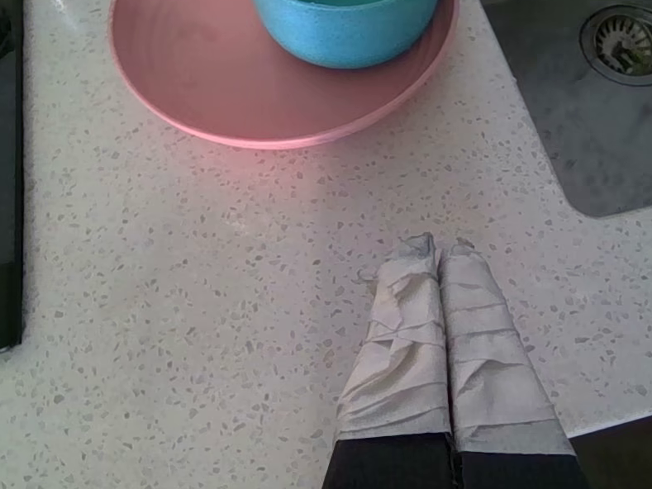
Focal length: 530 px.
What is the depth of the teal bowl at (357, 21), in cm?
29.0
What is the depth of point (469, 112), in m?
0.310
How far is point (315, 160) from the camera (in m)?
0.303
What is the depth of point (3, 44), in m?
0.333
